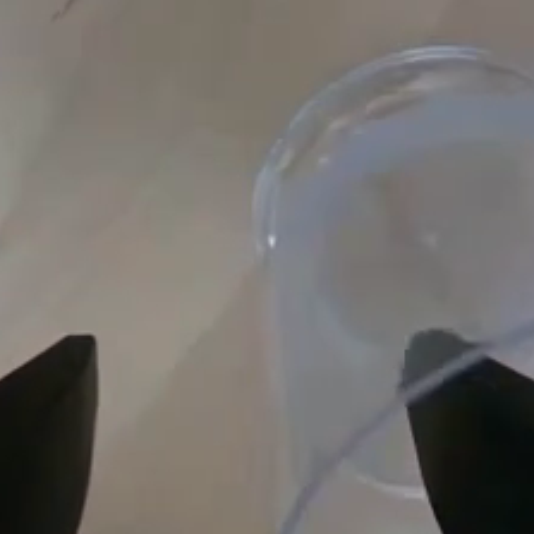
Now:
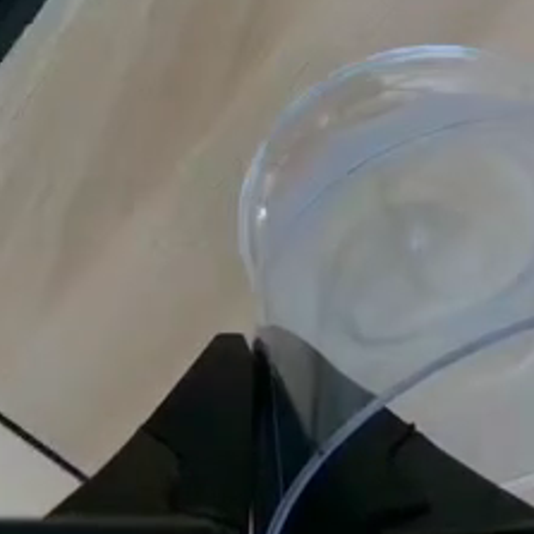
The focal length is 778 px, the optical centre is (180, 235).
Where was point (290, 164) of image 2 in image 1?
moved
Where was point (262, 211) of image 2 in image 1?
moved
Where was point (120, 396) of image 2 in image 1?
out of view
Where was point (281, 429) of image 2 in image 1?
on the gripper
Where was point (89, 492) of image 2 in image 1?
on the gripper
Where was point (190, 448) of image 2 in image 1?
on the gripper
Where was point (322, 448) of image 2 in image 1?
on the gripper
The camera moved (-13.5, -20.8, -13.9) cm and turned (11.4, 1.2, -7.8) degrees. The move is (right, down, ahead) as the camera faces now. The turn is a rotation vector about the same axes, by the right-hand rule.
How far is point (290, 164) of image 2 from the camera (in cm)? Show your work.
Match in image 1: it moved, so can't triangulate
Estimated depth ≈ 18.0 cm
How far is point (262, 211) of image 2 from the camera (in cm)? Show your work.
Match in image 1: it moved, so can't triangulate
Estimated depth ≈ 18.3 cm
